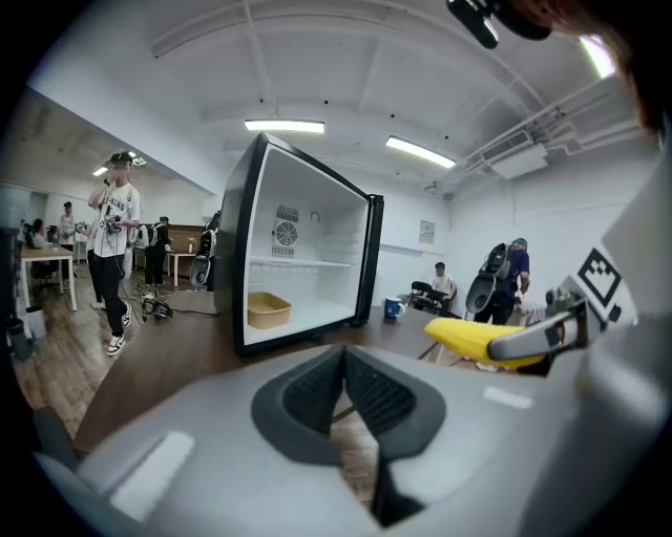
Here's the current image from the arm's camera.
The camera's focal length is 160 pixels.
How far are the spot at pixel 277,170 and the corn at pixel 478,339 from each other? approximately 0.52 m
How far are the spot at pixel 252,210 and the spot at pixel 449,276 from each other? approximately 4.44 m
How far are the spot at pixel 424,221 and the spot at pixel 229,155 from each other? approximately 5.31 m
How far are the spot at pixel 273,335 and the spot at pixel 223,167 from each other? approximately 4.37 m
